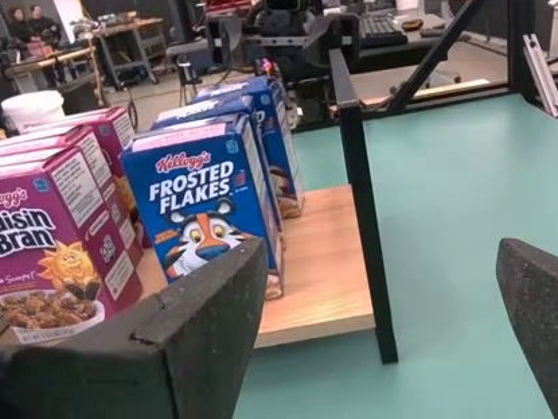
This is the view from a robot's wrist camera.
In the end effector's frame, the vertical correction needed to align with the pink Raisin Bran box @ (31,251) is 0.078 meters down.
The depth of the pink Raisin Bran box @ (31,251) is 0.270 meters.
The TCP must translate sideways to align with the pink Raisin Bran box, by 0.206 meters left.
